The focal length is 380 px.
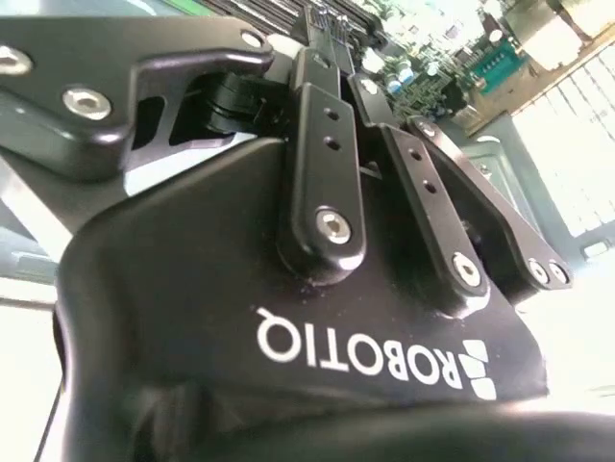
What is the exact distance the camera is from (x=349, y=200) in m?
0.09

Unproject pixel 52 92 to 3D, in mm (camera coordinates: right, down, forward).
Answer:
(-54, -29, 80)

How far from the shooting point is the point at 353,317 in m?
0.08

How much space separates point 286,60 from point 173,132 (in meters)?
0.05

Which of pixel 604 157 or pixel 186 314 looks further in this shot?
pixel 604 157

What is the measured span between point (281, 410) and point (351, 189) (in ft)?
0.18

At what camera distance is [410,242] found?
9.9cm

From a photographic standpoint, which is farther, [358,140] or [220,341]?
[358,140]

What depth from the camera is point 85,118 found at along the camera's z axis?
8.0 centimetres

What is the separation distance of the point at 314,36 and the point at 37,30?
0.11m

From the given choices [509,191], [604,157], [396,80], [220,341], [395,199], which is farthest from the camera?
[396,80]

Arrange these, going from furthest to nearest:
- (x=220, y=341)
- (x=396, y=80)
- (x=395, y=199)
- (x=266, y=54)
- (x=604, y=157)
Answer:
(x=396, y=80) → (x=604, y=157) → (x=266, y=54) → (x=395, y=199) → (x=220, y=341)

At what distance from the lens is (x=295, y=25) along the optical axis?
184 millimetres

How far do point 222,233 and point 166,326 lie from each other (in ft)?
0.08

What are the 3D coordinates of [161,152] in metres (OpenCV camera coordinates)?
(-0.047, -0.025, 0.126)

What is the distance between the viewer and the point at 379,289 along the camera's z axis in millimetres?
89

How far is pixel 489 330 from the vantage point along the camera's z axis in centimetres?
9.8

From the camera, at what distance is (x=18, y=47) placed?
0.270ft

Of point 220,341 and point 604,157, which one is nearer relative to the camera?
point 220,341

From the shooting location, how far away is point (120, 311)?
0.06m

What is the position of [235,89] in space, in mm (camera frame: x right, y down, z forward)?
(-24, -47, 129)

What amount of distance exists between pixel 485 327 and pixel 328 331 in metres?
0.05

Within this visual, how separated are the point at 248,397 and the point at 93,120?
65mm
